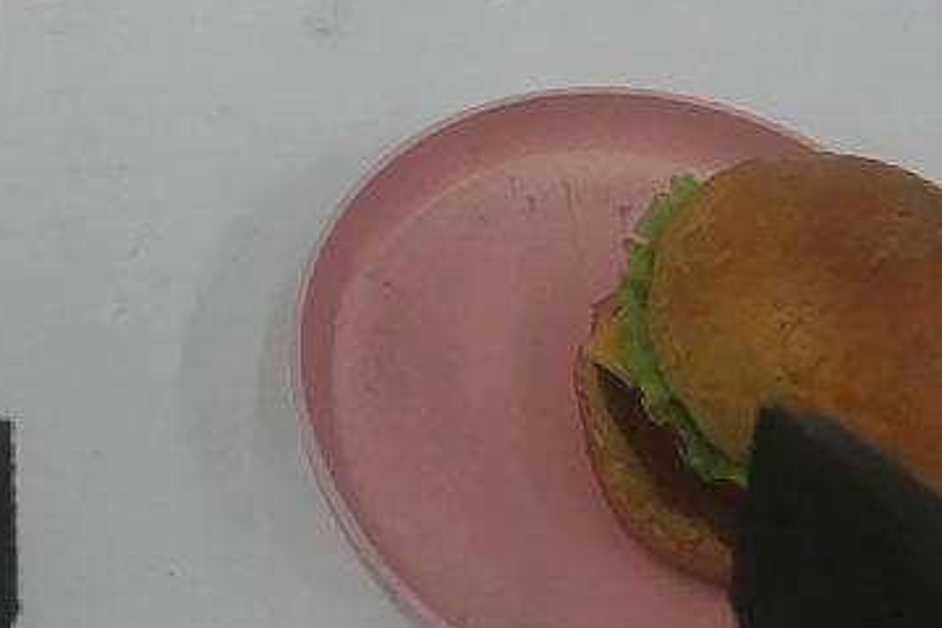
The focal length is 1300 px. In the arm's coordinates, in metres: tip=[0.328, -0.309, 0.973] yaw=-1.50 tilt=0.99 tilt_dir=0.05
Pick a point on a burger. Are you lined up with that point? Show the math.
Burger: pixel (825, 354)
Where the gripper would land, going straight down: below the picture
Offset right in the picture ≈ 0.112 m
Offset up in the picture ≈ 0.097 m
Picture right, in the arm's axes = (cos(yaw), sin(yaw)) = (cos(-1.50), sin(-1.50)) = (0.071, -0.997)
Picture up, in the arm's axes = (-sin(yaw), cos(yaw)) = (0.997, 0.071)
Move = offset right × picture right + offset up × picture up = 0.112 × (0.071, -0.997) + 0.097 × (0.997, 0.071) = (0.105, -0.105) m
Goal = tip + move = (0.328, -0.309) + (0.105, -0.105) = (0.433, -0.414) m
Distance to move = √(0.105² + (-0.105)²) = 0.148 m
Lined up (within 0.02 m)? 0.148 ≥ 0.02, so no
